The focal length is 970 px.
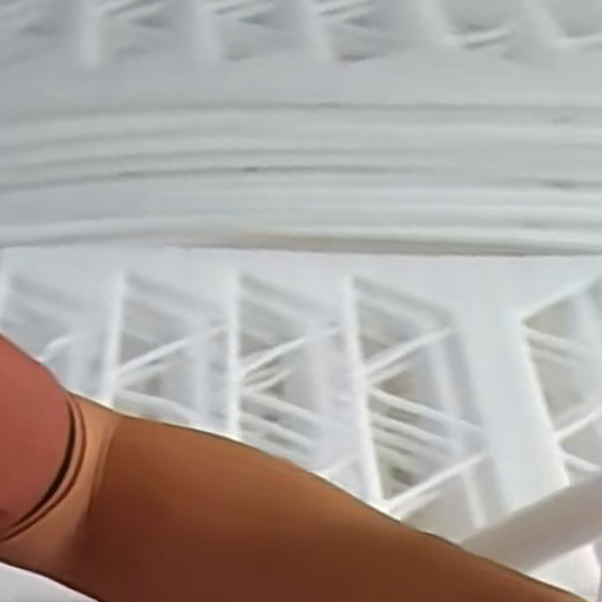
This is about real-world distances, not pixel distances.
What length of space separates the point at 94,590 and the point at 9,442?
0.11 m

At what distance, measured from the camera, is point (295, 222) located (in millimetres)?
1277

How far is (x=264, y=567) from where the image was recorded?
381mm

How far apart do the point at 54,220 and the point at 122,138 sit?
132 mm

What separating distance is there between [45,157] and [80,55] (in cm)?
13.2

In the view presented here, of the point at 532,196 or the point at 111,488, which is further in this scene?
the point at 532,196

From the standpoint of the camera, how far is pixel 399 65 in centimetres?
126.1

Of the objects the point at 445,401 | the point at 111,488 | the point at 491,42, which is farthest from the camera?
the point at 491,42

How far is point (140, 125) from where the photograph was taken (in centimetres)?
121.1

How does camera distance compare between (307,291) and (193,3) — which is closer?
(307,291)

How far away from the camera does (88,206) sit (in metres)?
1.24

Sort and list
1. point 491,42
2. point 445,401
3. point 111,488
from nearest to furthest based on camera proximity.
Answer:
point 111,488 < point 445,401 < point 491,42

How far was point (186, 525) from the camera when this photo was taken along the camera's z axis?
0.40m

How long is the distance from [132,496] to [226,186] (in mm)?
875

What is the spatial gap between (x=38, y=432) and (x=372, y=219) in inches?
37.27

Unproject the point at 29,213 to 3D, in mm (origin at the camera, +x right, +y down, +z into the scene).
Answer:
(-332, -106, 1217)

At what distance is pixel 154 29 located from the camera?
1.29 meters

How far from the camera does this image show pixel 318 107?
3.977ft

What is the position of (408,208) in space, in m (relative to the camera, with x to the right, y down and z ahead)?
(0.141, -0.120, 1.282)

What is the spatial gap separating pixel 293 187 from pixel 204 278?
0.16m

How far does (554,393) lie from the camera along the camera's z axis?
122.4cm

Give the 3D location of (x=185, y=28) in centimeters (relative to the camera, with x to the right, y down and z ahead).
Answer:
(-14.8, -35.0, 129.1)
